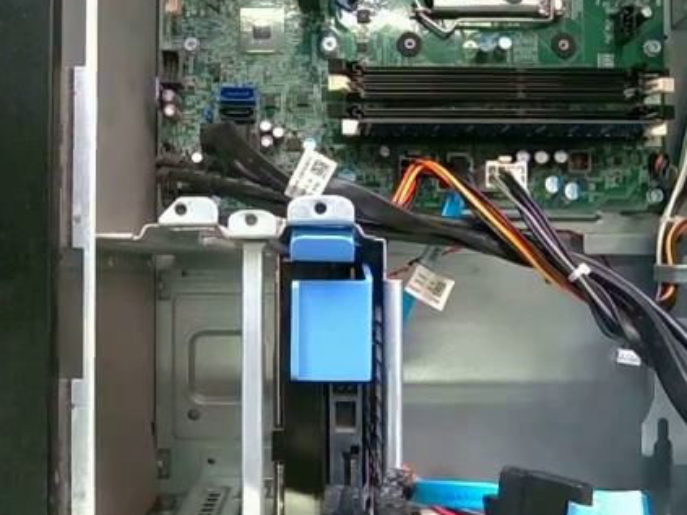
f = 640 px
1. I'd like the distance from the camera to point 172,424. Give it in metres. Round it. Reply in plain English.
Relative to the camera, point 172,424 sits at a depth of 0.31 metres.
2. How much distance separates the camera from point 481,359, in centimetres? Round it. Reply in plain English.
The camera is separated from point 481,359 by 33 centimetres.
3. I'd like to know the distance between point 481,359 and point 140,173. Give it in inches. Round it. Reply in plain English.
The distance separating point 481,359 and point 140,173 is roughly 7 inches.
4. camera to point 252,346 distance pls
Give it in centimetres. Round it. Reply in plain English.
Relative to the camera, point 252,346 sits at a depth of 17 centimetres.
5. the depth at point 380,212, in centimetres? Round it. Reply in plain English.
In camera coordinates, point 380,212 has a depth of 24 centimetres.
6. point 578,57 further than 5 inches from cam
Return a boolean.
True
